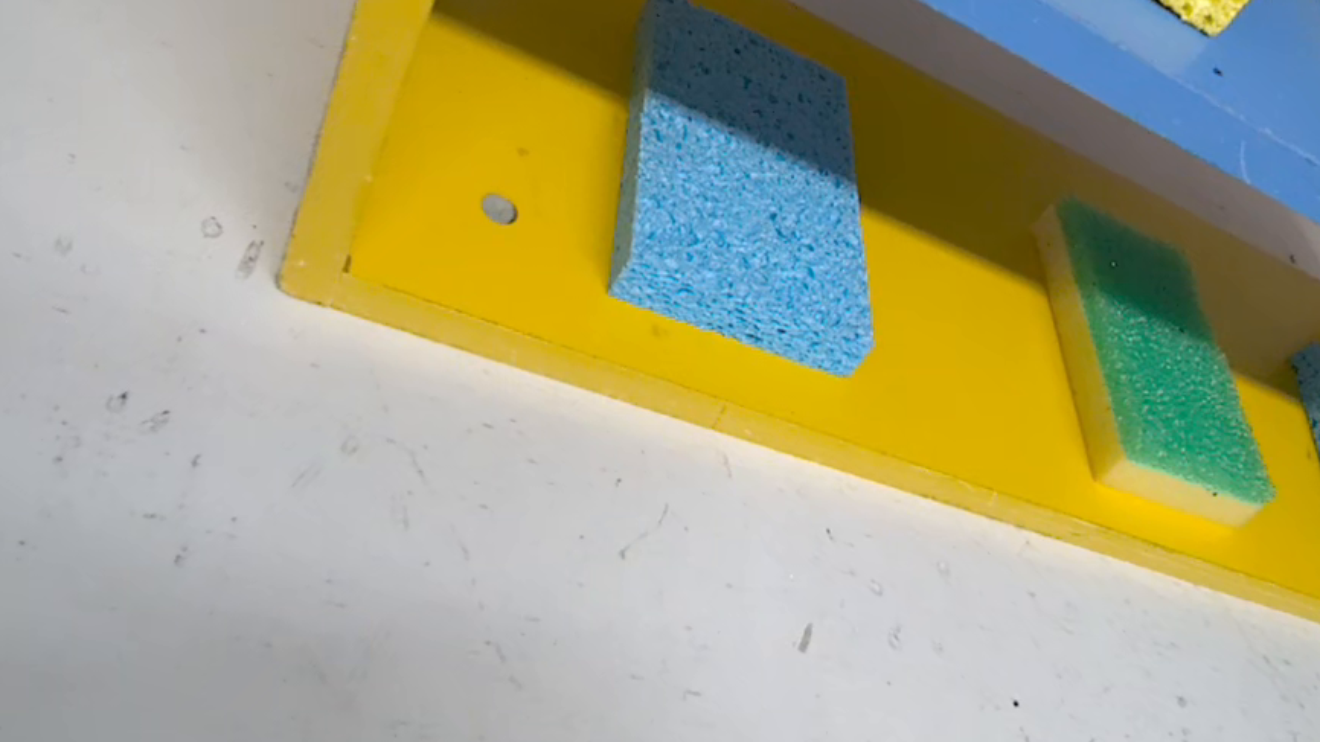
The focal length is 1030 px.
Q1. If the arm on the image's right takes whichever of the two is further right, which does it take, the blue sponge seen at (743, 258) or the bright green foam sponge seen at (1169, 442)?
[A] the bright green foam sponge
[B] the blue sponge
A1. [A]

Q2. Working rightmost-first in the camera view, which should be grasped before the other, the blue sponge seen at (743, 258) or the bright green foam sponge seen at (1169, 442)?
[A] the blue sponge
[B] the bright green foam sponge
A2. [B]

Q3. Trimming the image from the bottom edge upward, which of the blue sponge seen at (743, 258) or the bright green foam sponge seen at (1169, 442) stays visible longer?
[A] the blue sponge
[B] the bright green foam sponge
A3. [A]

